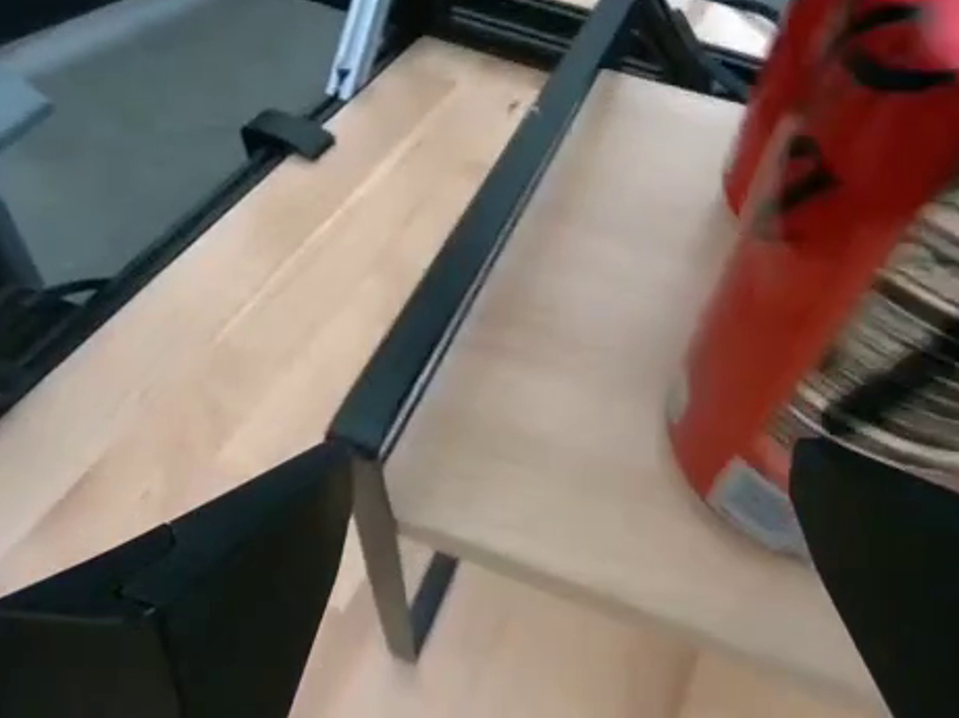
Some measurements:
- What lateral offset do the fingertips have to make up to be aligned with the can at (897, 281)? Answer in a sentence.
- The lateral offset of the can at (897, 281) from the gripper fingertips is 1.7 inches to the right.
